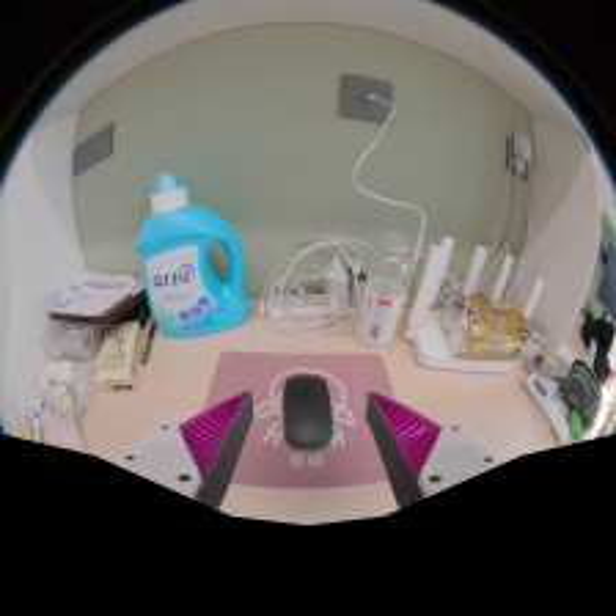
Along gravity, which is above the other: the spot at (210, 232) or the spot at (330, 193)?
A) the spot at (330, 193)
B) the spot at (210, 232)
A
